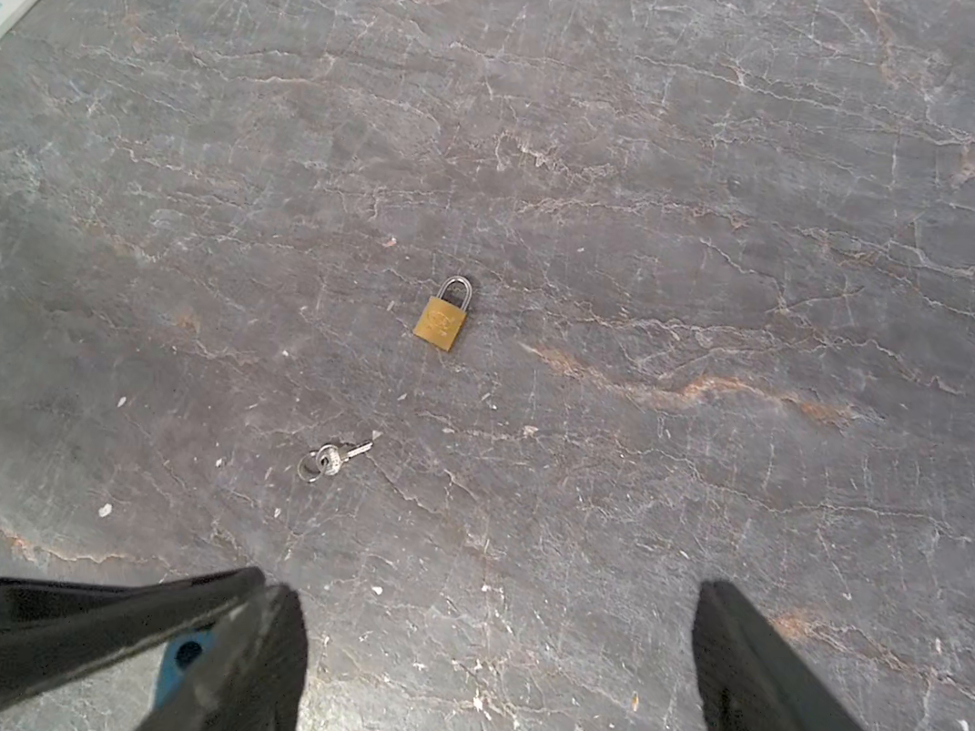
Input: Which way to the brass padlock from the tool tip, left or right?
Output: Left
Input: What's the depth to the brass padlock in m?
Output: Approx. 0.360 m
